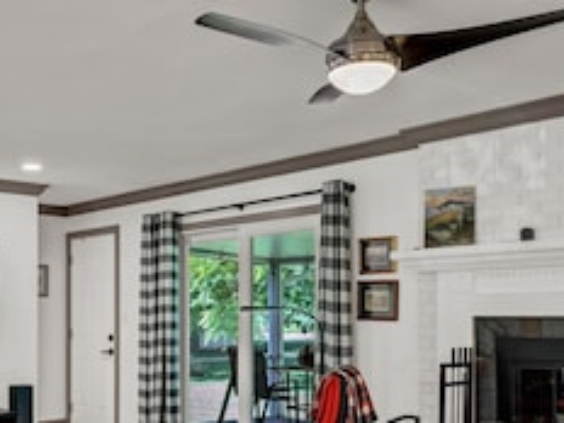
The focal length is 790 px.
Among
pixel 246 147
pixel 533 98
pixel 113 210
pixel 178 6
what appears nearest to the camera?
pixel 178 6

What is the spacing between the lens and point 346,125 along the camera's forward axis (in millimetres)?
5529

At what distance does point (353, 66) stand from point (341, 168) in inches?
131

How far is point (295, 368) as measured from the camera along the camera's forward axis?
664 centimetres

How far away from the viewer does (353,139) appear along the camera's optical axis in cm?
599

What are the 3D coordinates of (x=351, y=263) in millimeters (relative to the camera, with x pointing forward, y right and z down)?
(6021, 487, 408)

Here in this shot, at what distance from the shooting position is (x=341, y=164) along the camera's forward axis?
626cm

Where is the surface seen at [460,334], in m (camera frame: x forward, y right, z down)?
(5.20, 1.11, 0.80)

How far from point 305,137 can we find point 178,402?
2.95m

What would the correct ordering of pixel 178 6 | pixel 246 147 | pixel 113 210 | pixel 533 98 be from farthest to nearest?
pixel 113 210 → pixel 246 147 → pixel 533 98 → pixel 178 6

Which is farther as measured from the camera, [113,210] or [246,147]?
[113,210]

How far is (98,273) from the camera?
831 centimetres

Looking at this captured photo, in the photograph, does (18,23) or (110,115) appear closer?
(18,23)

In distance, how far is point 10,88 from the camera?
14.2ft

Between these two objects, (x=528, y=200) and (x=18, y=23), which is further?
(x=528, y=200)

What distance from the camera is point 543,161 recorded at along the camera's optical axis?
5050 mm

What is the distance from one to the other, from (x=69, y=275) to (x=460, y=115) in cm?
496

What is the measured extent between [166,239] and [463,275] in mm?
3098

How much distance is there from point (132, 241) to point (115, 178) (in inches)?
42.2

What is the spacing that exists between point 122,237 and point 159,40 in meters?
4.64

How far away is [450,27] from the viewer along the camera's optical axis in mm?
3696

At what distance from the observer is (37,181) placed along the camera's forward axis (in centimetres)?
707

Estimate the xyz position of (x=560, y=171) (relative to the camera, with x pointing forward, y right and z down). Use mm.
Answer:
(4977, 1579, -200)
